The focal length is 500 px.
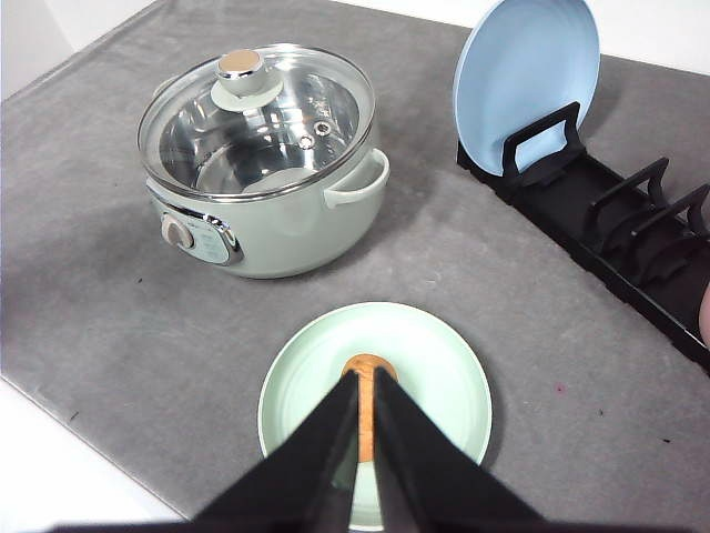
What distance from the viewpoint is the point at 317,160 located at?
0.61 metres

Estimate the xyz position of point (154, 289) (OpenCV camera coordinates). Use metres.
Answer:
(-0.233, 0.027, 0.559)

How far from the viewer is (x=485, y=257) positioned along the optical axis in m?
0.54

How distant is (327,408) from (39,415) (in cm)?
49.9

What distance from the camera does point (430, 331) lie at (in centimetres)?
47.5

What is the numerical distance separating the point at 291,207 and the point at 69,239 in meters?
0.34

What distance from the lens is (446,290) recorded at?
52.2 centimetres

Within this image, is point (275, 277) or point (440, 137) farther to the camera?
point (440, 137)

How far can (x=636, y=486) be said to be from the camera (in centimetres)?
39.7

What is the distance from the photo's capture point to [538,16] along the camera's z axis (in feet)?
1.74

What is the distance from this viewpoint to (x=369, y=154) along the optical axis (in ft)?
1.58

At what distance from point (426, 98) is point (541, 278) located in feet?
1.09

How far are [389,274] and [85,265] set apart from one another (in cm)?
35.5

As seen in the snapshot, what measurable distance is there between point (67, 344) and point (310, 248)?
0.28 m

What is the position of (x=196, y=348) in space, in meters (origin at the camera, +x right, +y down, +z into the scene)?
(-0.170, 0.084, 0.509)

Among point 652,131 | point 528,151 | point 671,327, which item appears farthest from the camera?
point 652,131

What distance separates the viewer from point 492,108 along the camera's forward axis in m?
0.56

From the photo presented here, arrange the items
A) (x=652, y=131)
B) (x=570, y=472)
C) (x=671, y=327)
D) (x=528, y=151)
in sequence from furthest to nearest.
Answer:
1. (x=652, y=131)
2. (x=528, y=151)
3. (x=671, y=327)
4. (x=570, y=472)

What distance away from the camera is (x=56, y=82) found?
0.83m

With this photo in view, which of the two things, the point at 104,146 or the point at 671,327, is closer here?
the point at 671,327

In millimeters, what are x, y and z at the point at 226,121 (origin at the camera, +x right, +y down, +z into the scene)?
(-158, -164, 576)

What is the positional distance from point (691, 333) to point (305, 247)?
1.173ft

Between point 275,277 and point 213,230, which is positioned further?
point 275,277
